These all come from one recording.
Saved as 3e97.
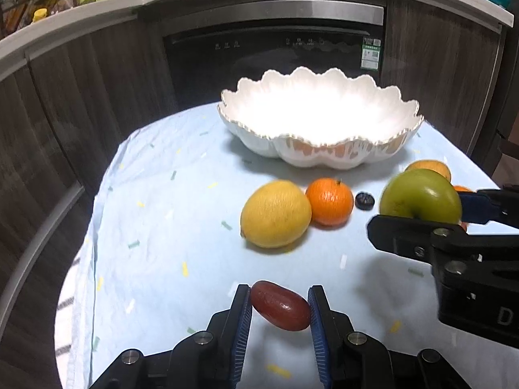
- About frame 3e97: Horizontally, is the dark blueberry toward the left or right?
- Right
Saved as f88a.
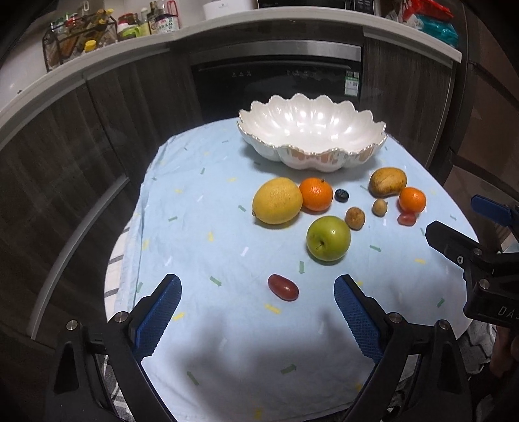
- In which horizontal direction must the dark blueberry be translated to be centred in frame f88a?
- Left
